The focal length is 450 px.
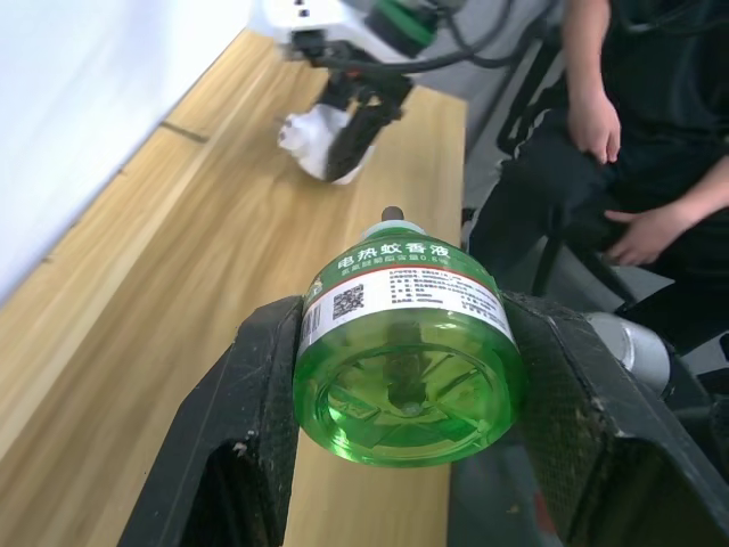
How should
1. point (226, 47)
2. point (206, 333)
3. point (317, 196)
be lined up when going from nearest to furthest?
point (206, 333), point (317, 196), point (226, 47)

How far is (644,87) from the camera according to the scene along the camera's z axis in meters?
0.882

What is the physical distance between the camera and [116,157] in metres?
0.353

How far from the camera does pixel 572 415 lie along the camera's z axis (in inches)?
2.51

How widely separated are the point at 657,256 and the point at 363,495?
0.936 meters

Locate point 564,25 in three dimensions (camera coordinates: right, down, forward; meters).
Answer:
(0.351, -0.426, 0.774)

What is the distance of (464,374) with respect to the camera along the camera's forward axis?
75 millimetres

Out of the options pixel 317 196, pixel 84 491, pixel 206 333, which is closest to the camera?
pixel 84 491

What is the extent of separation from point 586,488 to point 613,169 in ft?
3.343

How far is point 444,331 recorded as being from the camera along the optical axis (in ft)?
0.227

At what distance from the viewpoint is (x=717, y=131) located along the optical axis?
85.8cm

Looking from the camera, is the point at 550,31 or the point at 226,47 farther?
the point at 550,31

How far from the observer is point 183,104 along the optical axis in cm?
43.1

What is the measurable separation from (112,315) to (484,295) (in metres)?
0.275

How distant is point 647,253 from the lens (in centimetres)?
87.6

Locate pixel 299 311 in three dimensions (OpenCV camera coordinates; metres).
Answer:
(-0.012, 0.008, 0.085)

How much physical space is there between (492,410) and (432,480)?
0.205m

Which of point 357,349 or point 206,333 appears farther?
point 206,333

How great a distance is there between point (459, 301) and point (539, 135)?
0.950m

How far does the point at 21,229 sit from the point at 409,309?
296mm

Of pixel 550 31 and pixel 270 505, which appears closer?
pixel 270 505

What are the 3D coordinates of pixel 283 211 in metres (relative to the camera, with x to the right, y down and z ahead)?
(-0.066, -0.049, 0.373)

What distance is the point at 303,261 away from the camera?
344 millimetres
